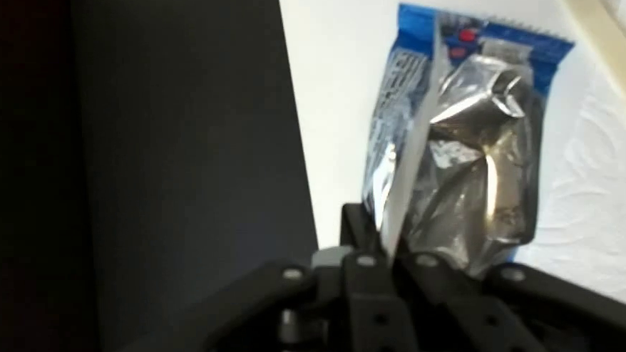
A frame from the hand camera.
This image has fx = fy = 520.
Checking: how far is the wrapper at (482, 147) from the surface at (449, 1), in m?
0.125 m.
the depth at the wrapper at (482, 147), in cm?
14.0 cm.
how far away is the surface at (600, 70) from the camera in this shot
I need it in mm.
208 mm.
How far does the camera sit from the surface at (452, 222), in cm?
14.5 cm.
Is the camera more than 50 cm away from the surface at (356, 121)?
No.
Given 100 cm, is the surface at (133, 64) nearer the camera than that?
Yes.
